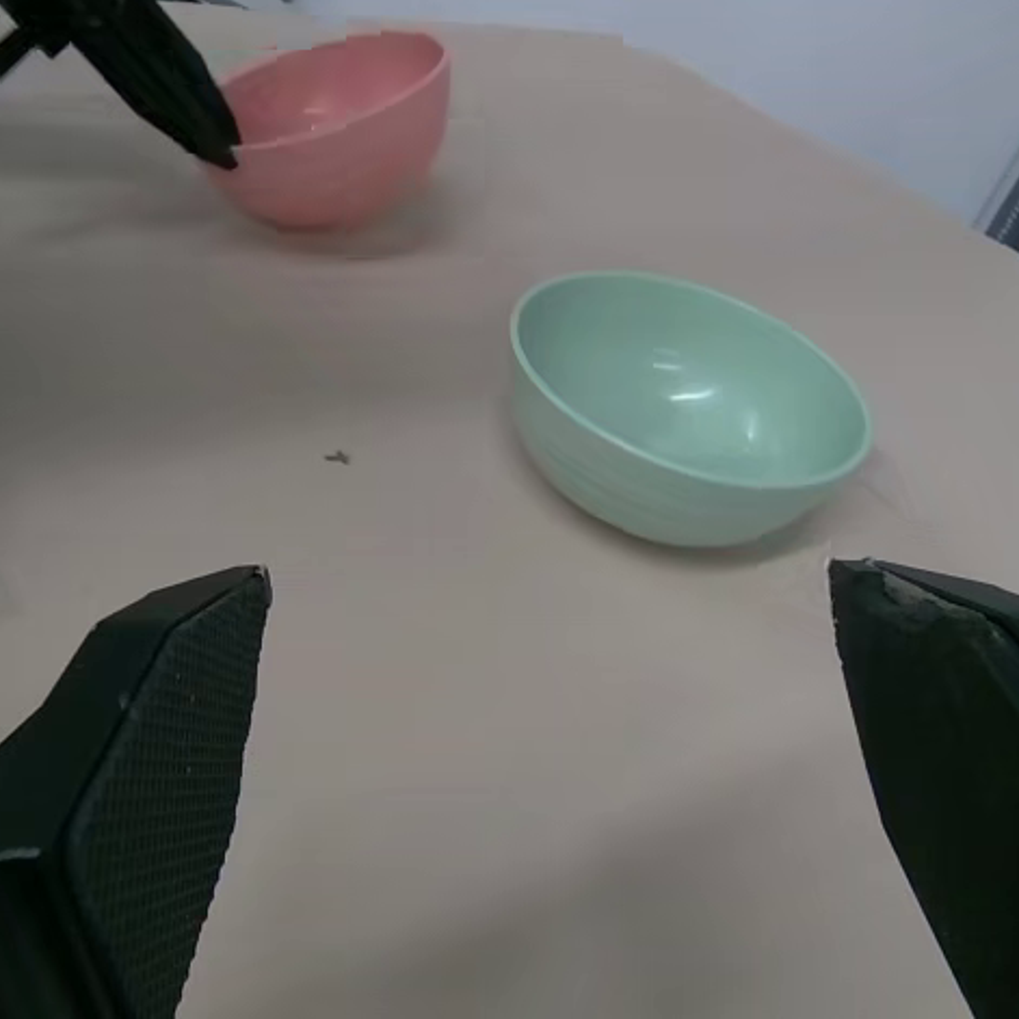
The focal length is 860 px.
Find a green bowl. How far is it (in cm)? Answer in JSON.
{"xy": [689, 414], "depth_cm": 33.6}
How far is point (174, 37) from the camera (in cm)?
34.3
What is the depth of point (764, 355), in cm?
33.4
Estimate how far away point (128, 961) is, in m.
0.063
